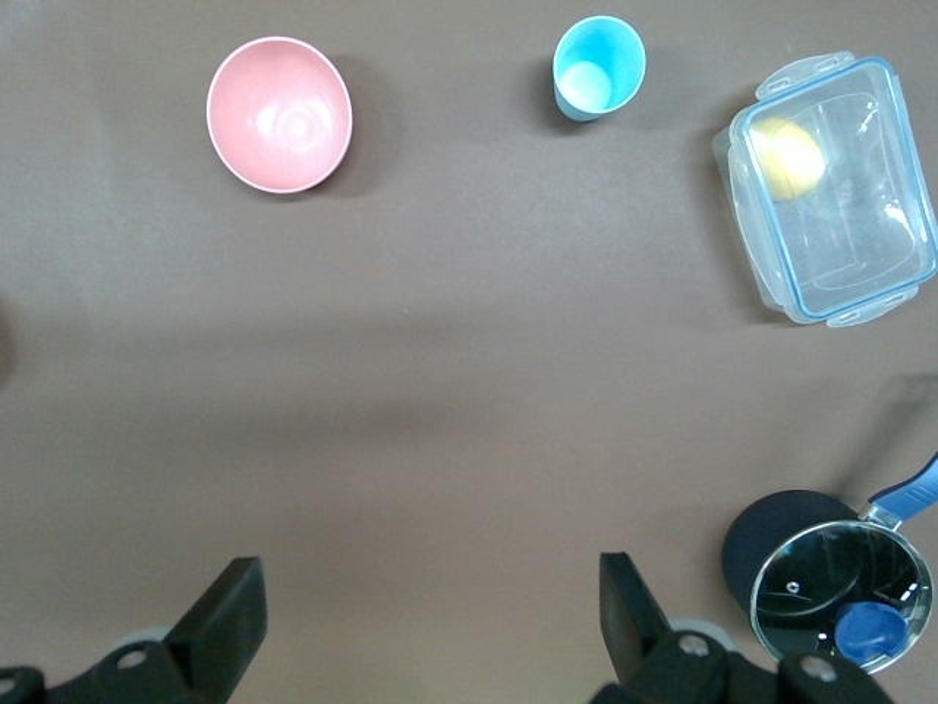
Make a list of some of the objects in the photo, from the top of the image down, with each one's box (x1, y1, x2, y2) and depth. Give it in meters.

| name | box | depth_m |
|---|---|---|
| blue cup | [553, 16, 646, 122] | 0.540 |
| pink bowl | [207, 37, 352, 194] | 0.559 |
| clear plastic food container | [714, 51, 938, 327] | 0.539 |
| yellow ball | [750, 117, 825, 201] | 0.511 |

